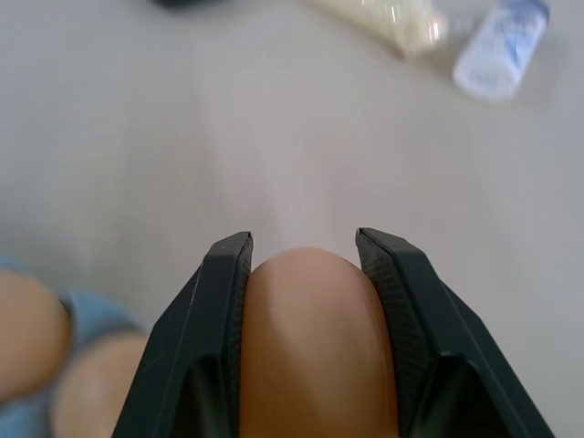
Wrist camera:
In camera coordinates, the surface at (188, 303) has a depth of 65 mm.
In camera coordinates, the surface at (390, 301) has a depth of 73 mm.
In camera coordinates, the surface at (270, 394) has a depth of 66 mm.
